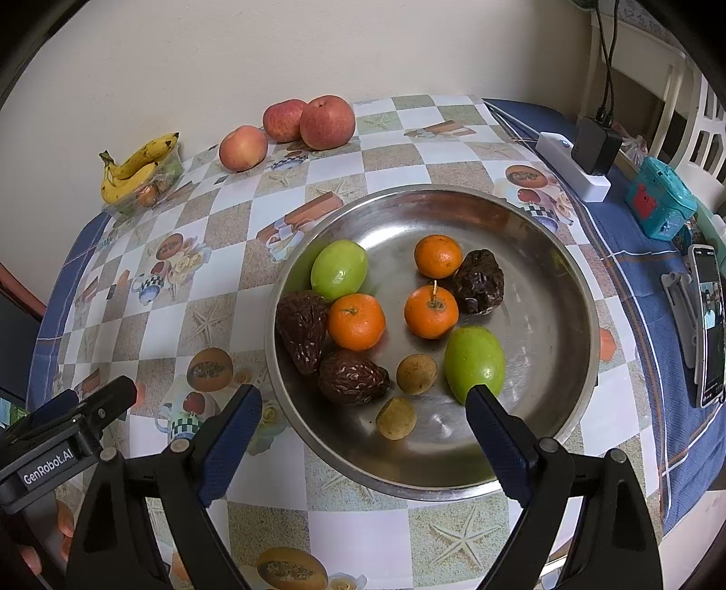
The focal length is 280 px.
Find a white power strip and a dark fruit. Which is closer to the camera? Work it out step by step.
White power strip: at (553, 146), depth ≈ 24.5 cm
Dark fruit: at (301, 318), depth ≈ 17.0 cm
Comparison: 17.0 < 24.5
Answer: dark fruit
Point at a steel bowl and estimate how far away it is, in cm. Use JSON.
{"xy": [545, 322], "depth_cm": 17.8}
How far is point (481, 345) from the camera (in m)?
0.150
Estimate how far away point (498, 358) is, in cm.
14.7
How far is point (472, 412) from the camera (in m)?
0.099
